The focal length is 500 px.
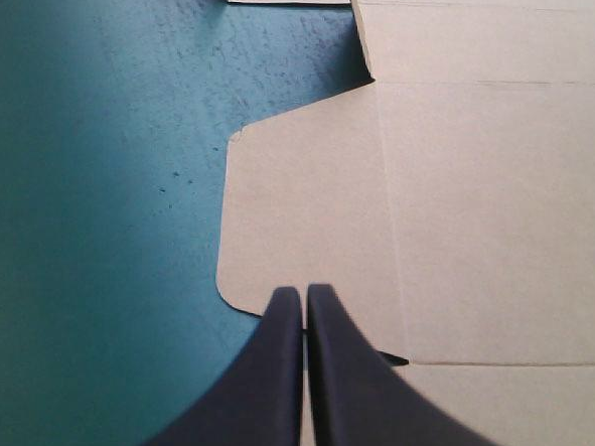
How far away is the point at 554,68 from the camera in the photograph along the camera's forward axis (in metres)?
0.375

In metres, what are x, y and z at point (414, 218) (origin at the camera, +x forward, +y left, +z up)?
(0.302, -0.071, 0.003)

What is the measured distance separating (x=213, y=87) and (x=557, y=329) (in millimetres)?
261

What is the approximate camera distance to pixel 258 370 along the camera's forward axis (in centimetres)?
8.2

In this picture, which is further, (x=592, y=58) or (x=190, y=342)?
(x=592, y=58)

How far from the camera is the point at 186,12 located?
38.6 centimetres

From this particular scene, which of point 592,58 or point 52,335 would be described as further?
point 592,58

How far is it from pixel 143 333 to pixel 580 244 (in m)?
0.254

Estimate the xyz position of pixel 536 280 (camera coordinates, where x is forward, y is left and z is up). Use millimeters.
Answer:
(286, -135, -32)

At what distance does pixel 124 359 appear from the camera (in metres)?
0.253

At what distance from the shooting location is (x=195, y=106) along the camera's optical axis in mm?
338

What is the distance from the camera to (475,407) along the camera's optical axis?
250 millimetres

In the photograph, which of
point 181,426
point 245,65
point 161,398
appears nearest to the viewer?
point 181,426

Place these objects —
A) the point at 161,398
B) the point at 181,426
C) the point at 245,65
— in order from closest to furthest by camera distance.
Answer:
the point at 181,426 → the point at 161,398 → the point at 245,65

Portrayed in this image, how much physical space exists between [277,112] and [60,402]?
21.1 centimetres

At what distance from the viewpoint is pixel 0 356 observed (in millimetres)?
250

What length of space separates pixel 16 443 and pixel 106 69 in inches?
9.41

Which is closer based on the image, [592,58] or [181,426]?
[181,426]

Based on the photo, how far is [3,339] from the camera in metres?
0.255

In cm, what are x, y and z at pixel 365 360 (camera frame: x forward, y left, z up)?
(8.4, -1.1, -2.3)

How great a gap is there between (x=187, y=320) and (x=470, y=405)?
14.7 cm

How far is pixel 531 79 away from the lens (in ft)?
1.209

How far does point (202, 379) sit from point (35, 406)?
0.077 meters
